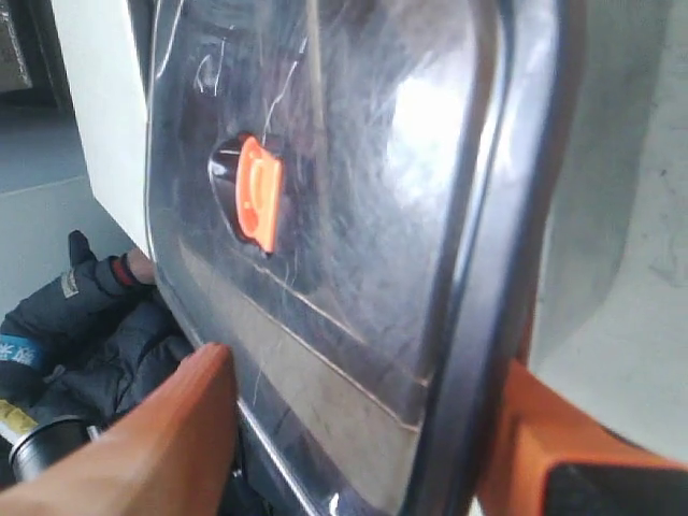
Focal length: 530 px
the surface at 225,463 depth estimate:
0.104m
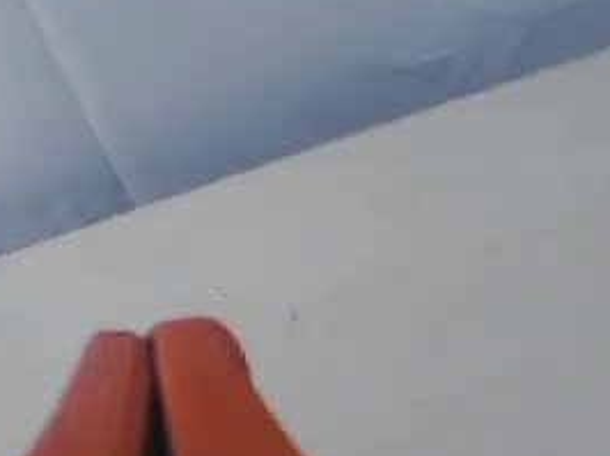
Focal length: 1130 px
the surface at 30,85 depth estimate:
0.763m
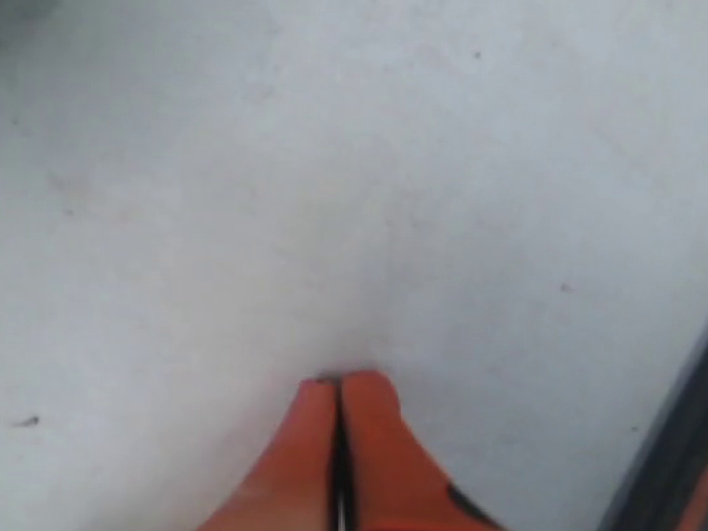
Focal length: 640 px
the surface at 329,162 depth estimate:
0.110m
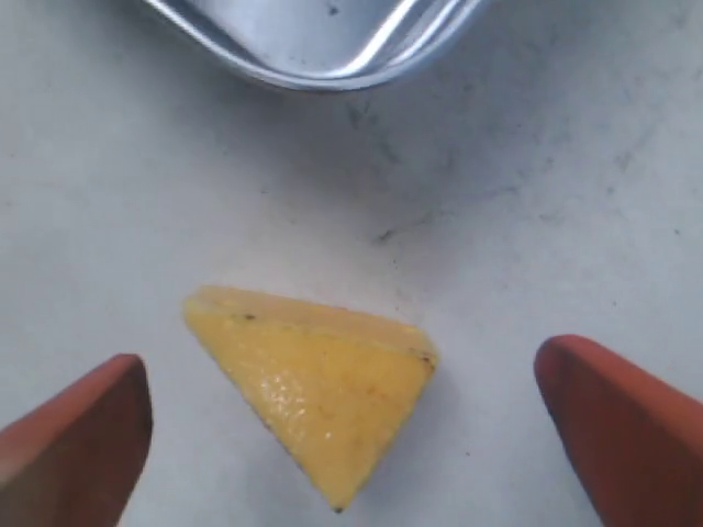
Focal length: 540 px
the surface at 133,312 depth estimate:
0.167m
